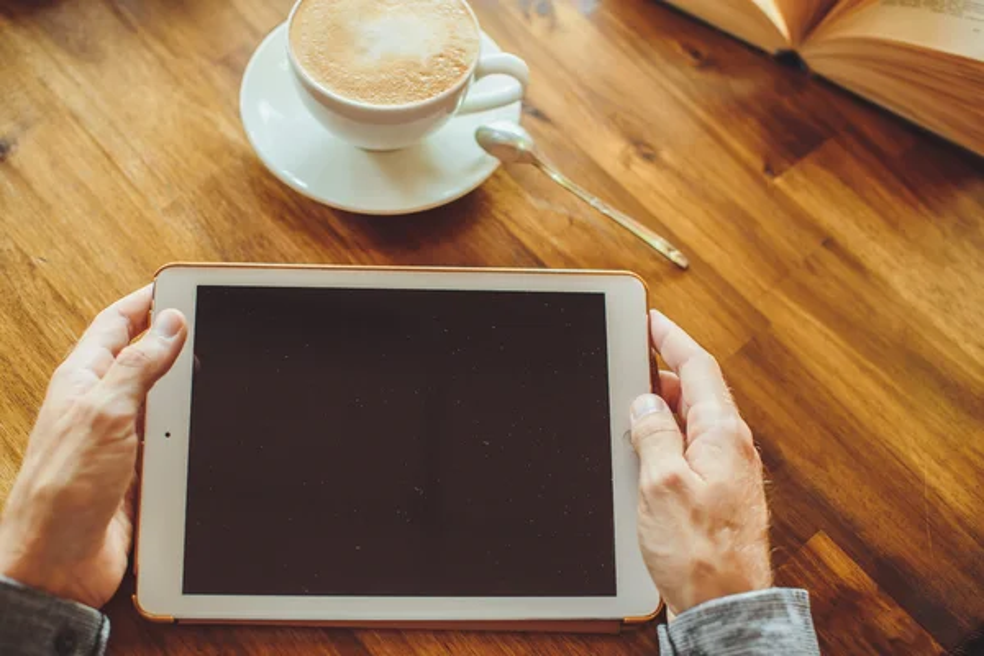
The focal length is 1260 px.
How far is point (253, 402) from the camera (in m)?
0.602
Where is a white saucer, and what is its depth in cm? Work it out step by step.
Pixel: (351, 164)
Opposite edges: (240, 112), (486, 177)
Apparent span = √((486 - 240)² + (177 - 112)²) = 254 px
Actual span ≈ 13.4 cm
Depth = focal length × actual span / apparent span = 1260 × 13.4 / 254 = 66.5 cm
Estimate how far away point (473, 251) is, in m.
0.672
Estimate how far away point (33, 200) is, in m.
0.659
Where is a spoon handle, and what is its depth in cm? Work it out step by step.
Pixel: (619, 217)
Opposite edges: (535, 161), (689, 264)
Apparent span = √((689 - 535)² + (264 - 161)²) = 185 px
Actual span ≈ 10.0 cm
Depth = focal length × actual span / apparent span = 1260 × 10.0 / 185 = 68.1 cm
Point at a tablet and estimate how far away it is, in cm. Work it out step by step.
Pixel: (396, 446)
Opposite edges: (145, 456), (627, 437)
Apparent span = √((627 - 145)² + (456 - 437)²) = 482 px
Actual span ≈ 23.1 cm
Depth = focal length × actual span / apparent span = 1260 × 23.1 / 482 = 60.4 cm
